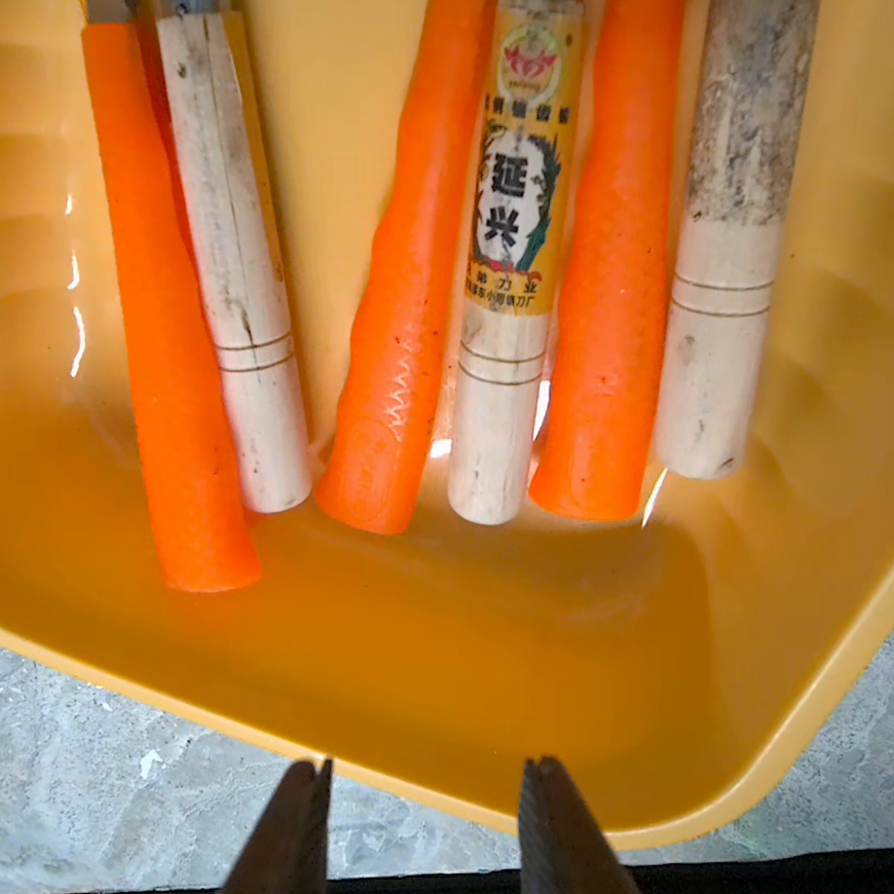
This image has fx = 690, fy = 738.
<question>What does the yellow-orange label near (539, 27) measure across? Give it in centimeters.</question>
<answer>2.0 centimeters</answer>
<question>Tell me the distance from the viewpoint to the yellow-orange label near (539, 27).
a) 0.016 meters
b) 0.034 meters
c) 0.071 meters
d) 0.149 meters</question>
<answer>d) 0.149 meters</answer>
